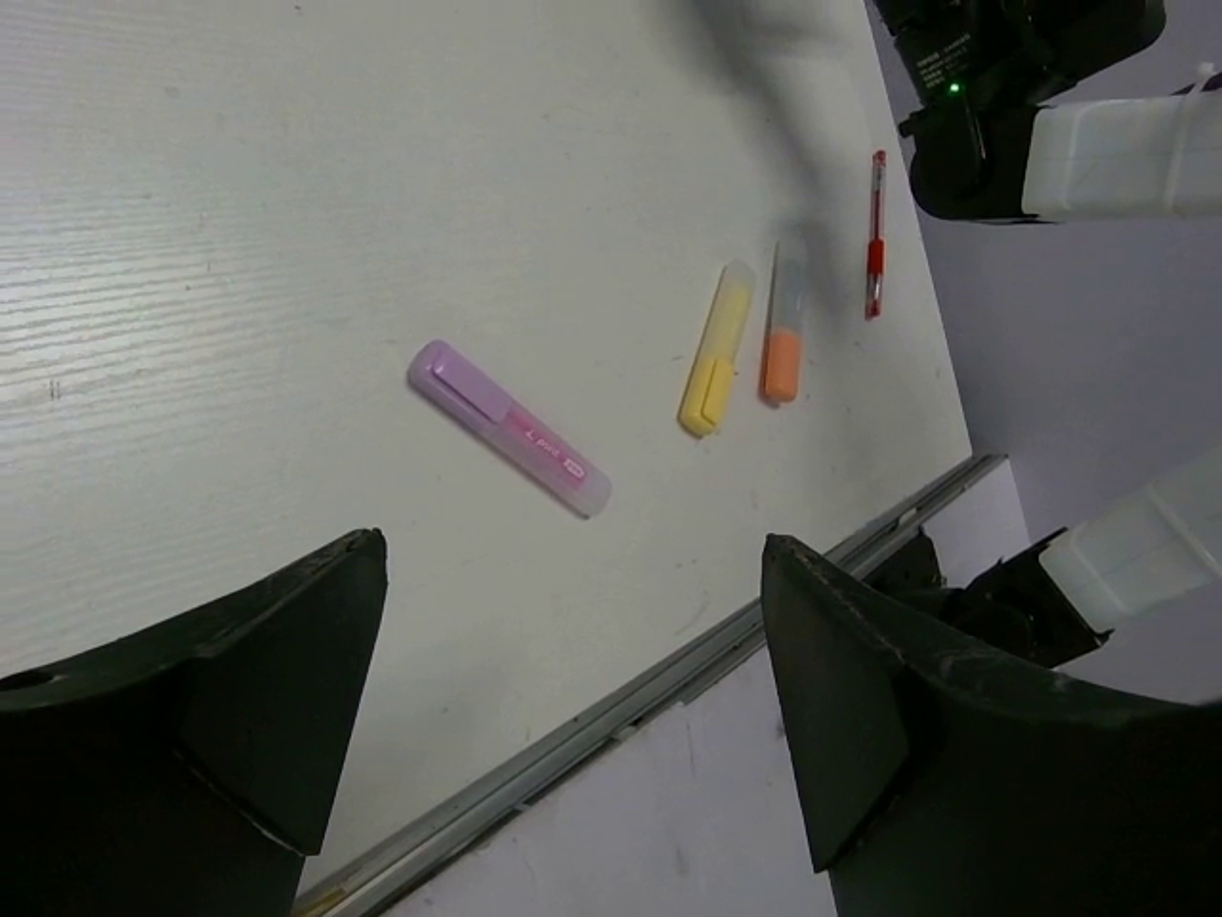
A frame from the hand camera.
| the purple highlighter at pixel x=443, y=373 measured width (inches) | 0.9 |
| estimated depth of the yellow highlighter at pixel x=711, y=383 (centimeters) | 43.5 |
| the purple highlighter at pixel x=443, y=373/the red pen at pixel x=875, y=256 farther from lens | red pen |
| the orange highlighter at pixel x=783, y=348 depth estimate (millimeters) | 483 |
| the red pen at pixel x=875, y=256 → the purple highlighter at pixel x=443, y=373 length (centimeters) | 40.7 |
